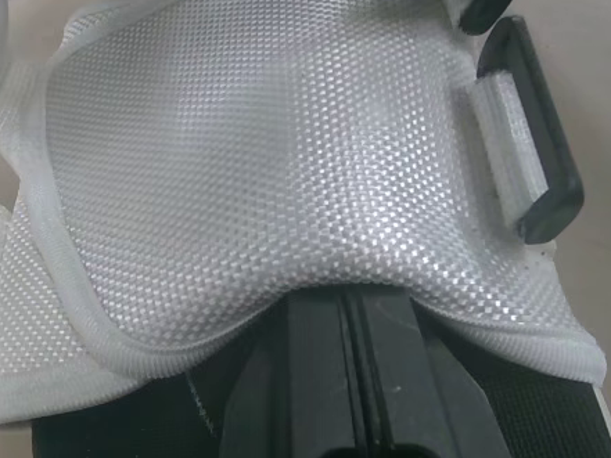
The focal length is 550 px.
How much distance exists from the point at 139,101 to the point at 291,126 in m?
0.040

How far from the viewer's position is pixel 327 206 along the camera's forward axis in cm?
7.9

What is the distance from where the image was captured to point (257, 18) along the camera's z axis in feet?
0.370

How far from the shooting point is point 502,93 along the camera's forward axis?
93 mm

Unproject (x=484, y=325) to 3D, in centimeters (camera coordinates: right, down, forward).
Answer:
(2.7, 1.5, 8.1)

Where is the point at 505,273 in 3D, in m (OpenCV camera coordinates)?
(0.031, 0.007, 0.086)

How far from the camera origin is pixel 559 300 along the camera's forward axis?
0.295ft

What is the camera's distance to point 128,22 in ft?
0.408

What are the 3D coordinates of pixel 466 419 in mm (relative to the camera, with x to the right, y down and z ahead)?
(18, 22, 60)

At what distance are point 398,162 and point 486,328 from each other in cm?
2.9

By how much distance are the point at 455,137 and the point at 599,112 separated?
81mm

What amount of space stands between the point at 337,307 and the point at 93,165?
2.54 inches

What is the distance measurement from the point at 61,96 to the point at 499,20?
3.62 inches

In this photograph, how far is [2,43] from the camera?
0.374 ft

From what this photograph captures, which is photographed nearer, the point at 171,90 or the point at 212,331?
the point at 212,331

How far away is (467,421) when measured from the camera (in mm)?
60

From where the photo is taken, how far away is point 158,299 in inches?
3.22

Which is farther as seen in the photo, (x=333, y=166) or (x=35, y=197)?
(x=35, y=197)

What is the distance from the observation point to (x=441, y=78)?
0.101 metres

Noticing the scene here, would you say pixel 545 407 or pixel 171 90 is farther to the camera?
pixel 171 90

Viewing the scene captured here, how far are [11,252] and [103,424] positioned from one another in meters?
0.045
